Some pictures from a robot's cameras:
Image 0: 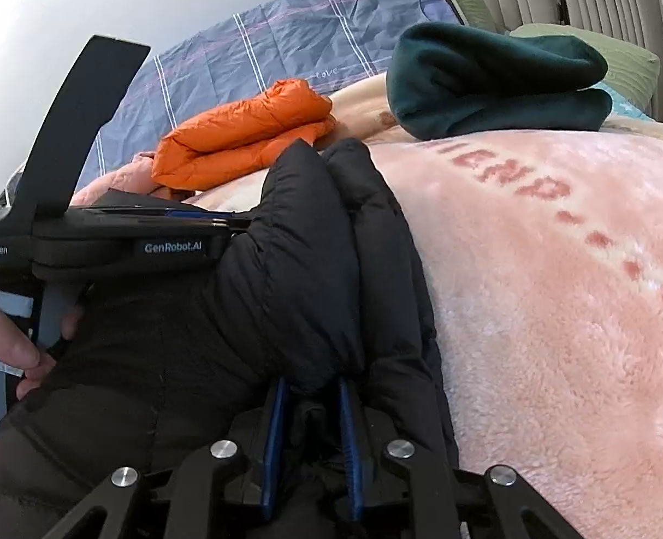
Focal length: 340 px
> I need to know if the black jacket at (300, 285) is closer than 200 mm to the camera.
Yes
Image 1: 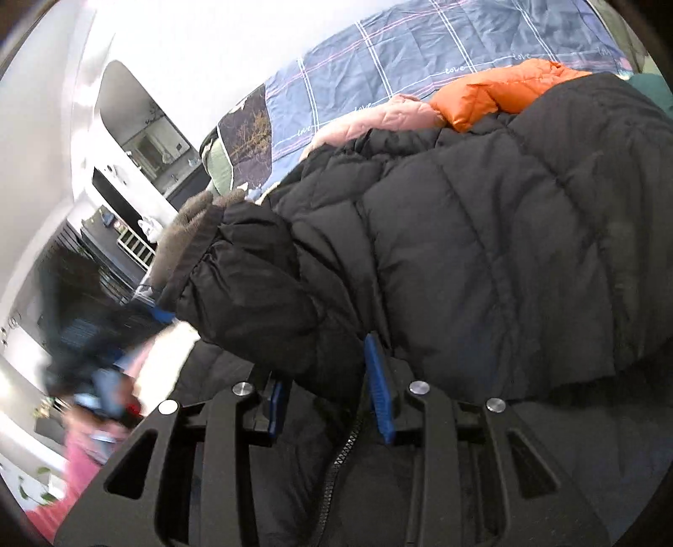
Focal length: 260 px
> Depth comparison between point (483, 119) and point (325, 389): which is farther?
Point (483, 119)
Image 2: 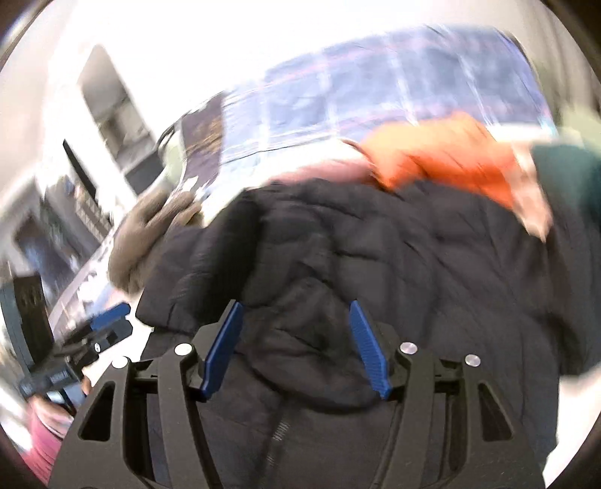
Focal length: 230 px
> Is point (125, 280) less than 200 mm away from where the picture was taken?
No
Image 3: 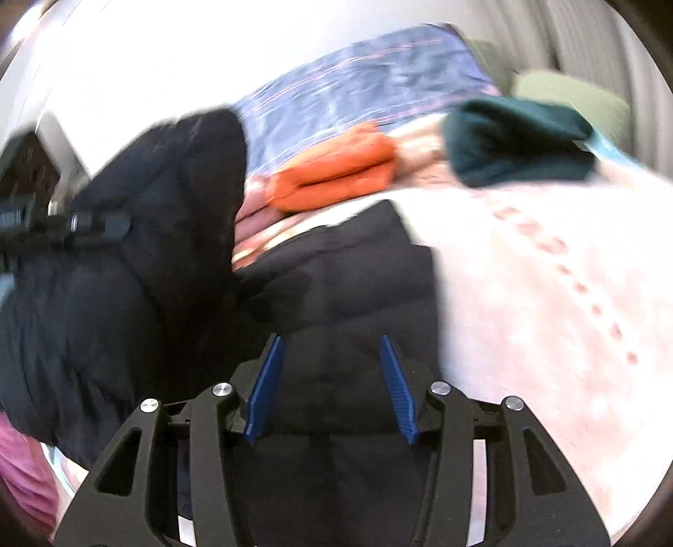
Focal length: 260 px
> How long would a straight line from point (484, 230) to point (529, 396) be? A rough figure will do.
154 mm
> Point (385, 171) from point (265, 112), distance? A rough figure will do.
838 mm
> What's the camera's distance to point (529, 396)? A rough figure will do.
105 mm
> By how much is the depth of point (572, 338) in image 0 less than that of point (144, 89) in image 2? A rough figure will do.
1058 mm
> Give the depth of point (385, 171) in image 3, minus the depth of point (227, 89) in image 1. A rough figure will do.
-676 mm
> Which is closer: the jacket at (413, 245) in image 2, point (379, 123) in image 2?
The jacket at (413, 245) in image 2
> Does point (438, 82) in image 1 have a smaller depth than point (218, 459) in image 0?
No
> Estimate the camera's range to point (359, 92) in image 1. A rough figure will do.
734 mm
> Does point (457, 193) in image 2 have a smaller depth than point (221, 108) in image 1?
Yes
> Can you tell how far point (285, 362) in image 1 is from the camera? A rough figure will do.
94 mm
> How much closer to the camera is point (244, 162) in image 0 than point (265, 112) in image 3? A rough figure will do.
562 mm
